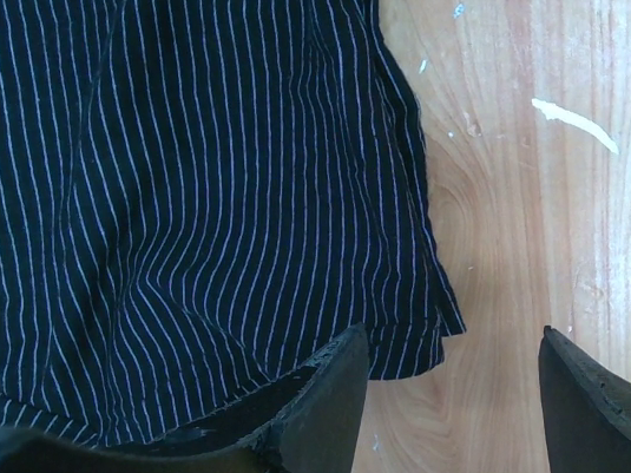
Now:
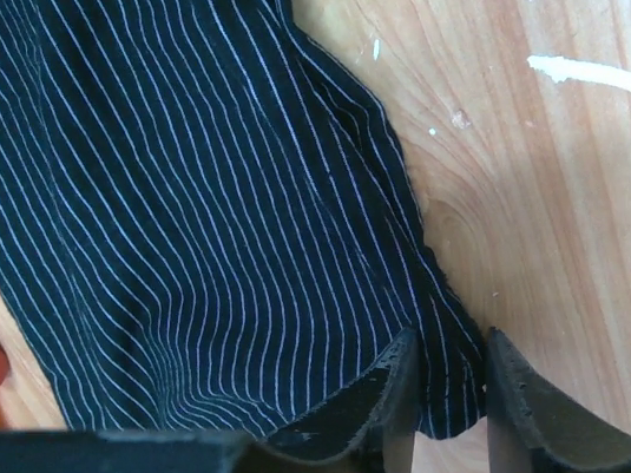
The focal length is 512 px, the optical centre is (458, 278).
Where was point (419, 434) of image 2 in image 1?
[370, 383]
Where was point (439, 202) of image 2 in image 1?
[442, 188]
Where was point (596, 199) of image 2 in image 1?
[559, 206]
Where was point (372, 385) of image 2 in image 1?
on the gripper
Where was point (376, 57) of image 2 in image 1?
[421, 72]
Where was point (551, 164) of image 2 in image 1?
[533, 175]
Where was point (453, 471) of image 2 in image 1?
[395, 425]
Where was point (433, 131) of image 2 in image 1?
[451, 134]
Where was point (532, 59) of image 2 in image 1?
[534, 100]
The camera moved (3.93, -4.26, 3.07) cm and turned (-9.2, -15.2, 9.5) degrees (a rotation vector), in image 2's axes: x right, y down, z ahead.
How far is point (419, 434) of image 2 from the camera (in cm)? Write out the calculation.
In image 1: (370, 383)
Lens distortion: small
Without the rotation = (370, 383) rotated by (9.2, 15.2, -9.5) degrees = (518, 300)
Shift in y = 300 − 434 = -134 px
Pixels from centre = 300 − 278 = 22 px
Depth = (focal length × move down − pixels from centre × move ahead) ÷ shift = (512 × (-4.26) − 22 × 3.07) ÷ (-134) = (-2181.12 − 67.54) ÷ (-134) = -2248.66 ÷ (-134) = 16.8 cm
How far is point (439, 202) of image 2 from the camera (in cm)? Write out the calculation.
In image 1: (442, 188)
Lens distortion: small
Without the rotation = (442, 188) rotated by (9.2, 15.2, -9.5) degrees = (559, 89)
Shift in x = 559 − 439 = 120 px
Pixels from centre = 559 − 458 = 101 px
Depth = (focal length × move right − pixels from centre × move ahead) ÷ shift = (512 × 3.93 − 101 × 3.07) ÷ 120 = (2012.16 − 310.07) ÷ 120 = 1702.09 ÷ 120 = 14.2 cm
